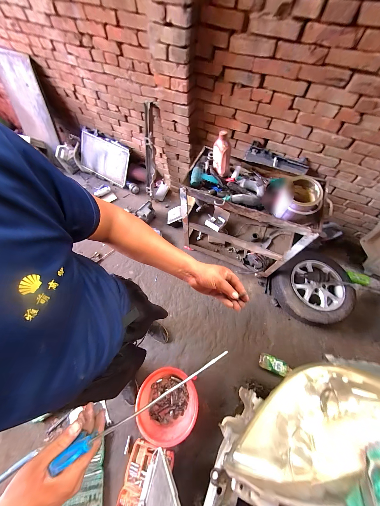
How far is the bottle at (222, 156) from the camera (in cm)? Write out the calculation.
Edges: (221, 130), (221, 177)
Actual size ≈ 26.6 cm
Size in pixels = 177 − 130 = 47 px
Focal length ≈ 170 px
Distance from the camera = focal length × actual size / size in pixels = 170 × 26.6 / 47 = 96.2 cm
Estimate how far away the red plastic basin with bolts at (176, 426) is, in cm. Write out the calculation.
Edges: (166, 366), (166, 448)
Actual size ≈ 52.5 cm
Size in pixels = 448 − 366 = 82 px
Distance from the camera = focal length × actual size / size in pixels = 170 × 52.5 / 82 = 108.8 cm
